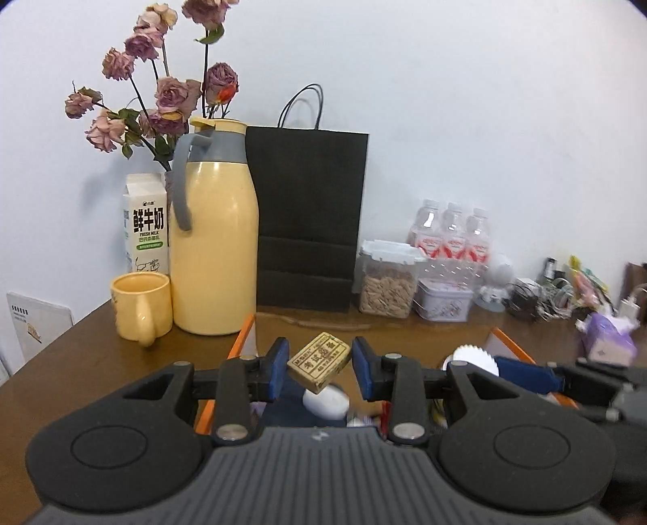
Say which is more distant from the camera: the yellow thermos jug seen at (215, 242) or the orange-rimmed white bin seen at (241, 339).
yellow thermos jug

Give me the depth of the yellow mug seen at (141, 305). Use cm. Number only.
33.9

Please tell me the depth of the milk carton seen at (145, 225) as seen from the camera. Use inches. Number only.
18.0

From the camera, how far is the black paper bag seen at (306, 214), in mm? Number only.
527

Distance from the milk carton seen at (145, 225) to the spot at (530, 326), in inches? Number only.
31.6

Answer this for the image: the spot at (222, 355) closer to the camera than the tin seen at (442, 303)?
Yes

